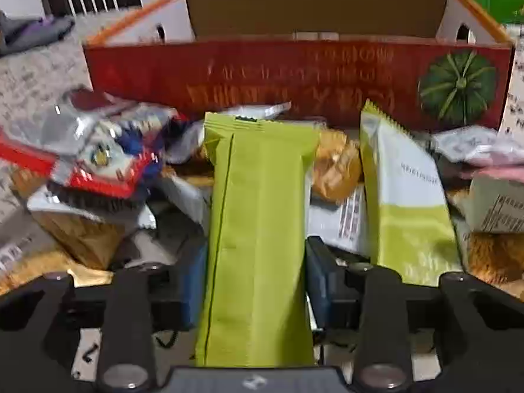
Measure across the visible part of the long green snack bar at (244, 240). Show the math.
True size ≈ 2.8 cm
Opposite edges: (209, 240), (304, 242)
Apparent size = √((304 − 209)² + (242 − 240)²) = 95 px
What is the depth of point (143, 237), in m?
0.233
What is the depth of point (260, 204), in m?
0.139
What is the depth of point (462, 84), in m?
0.278
